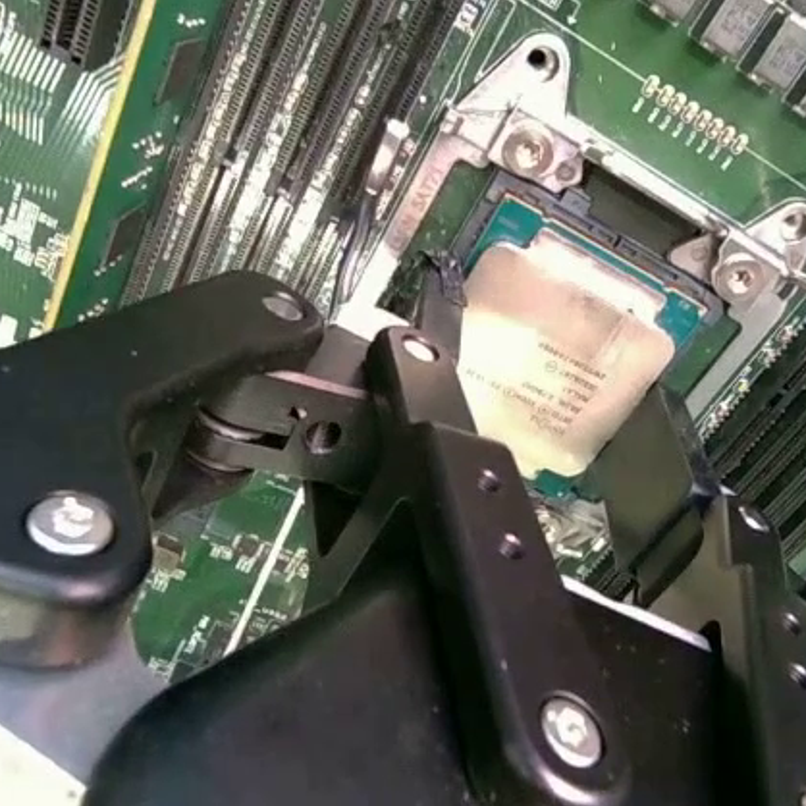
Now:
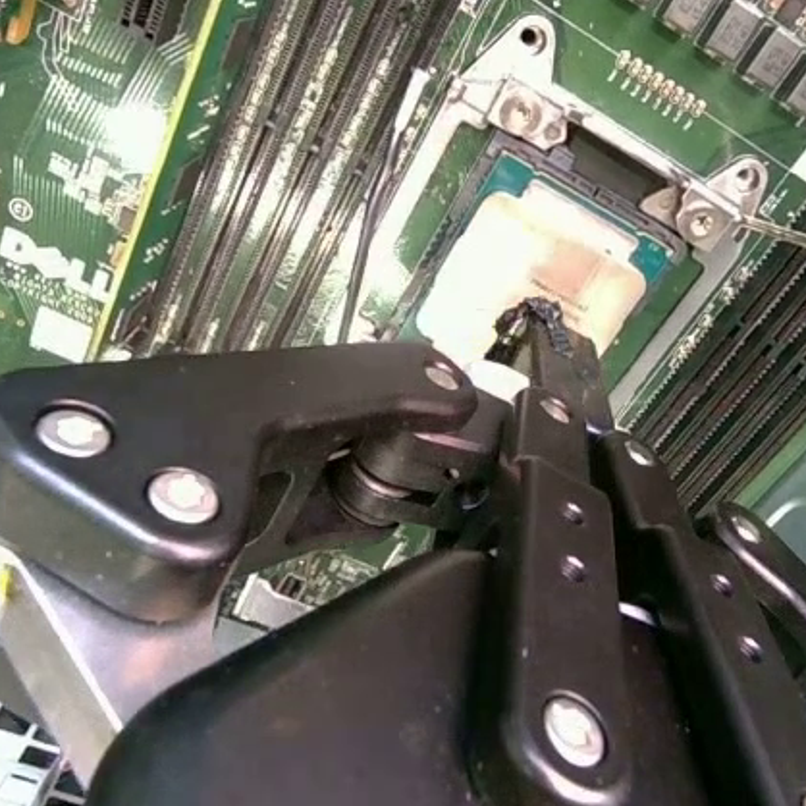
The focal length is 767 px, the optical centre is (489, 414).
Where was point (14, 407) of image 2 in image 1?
out of view
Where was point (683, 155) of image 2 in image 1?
[720, 198]
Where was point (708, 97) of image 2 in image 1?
[752, 131]
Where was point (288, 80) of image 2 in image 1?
[248, 111]
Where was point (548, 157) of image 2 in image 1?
[560, 201]
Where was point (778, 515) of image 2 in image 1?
out of view
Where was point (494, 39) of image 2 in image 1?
[496, 62]
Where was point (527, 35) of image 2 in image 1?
[536, 57]
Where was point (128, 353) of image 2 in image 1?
hidden
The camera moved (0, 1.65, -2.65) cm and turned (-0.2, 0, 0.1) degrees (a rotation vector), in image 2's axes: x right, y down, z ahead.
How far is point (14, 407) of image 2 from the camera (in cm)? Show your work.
Same point in image 1: out of view, so can't triangulate
Depth by eye ~ 7.0 cm
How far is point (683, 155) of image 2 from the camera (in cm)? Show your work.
Same point in image 1: (720, 198)
Lens distortion: small
Without the rotation = (720, 198) rotated by (0.2, 0, -0.1) degrees = (720, 195)
Disparity in y = 195 - 155 = 40 px
Pixels from centre = 195 - 414 = -219 px
Depth = (focal length * move down - pixels from centre * move ahead) / disparity = (767 * 1.65 - (-219) * (-2.65)) / 40 = (1265.55 - 580.35) / 40 = 685.2 / 40 = 17.1 cm
